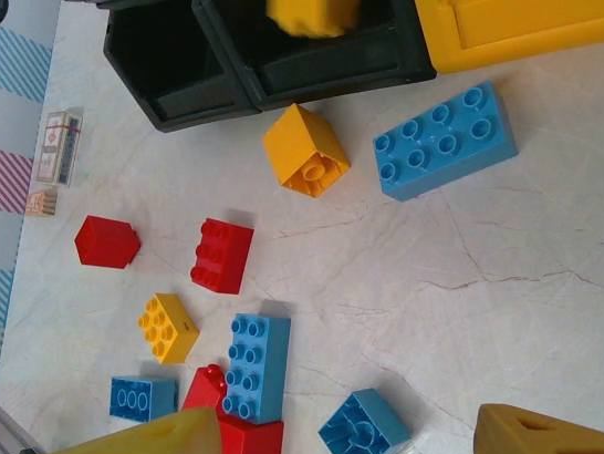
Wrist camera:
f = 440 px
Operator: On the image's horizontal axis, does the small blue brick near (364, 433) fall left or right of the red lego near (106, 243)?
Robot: Right.
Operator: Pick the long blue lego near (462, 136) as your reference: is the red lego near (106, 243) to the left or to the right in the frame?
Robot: Left.
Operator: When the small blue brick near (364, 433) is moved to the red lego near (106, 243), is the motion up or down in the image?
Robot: Up.
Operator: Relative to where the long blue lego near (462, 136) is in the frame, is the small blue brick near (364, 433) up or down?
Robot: Down.
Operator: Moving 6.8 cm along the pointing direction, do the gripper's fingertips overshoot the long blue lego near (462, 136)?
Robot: Nope.
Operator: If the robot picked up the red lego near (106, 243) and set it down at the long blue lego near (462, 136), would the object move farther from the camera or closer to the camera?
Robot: Closer.
